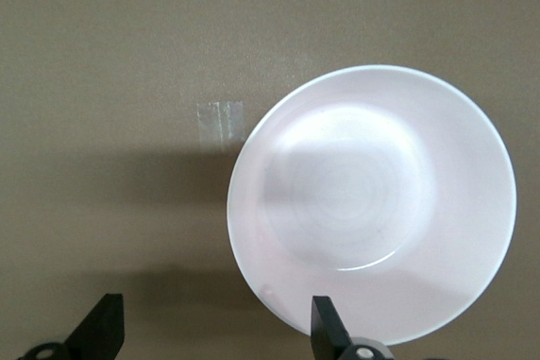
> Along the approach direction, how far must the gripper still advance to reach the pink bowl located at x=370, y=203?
about 29 mm
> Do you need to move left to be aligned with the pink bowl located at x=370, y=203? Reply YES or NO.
NO
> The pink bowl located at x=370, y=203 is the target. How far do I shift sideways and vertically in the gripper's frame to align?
77 mm to the right; 42 mm up
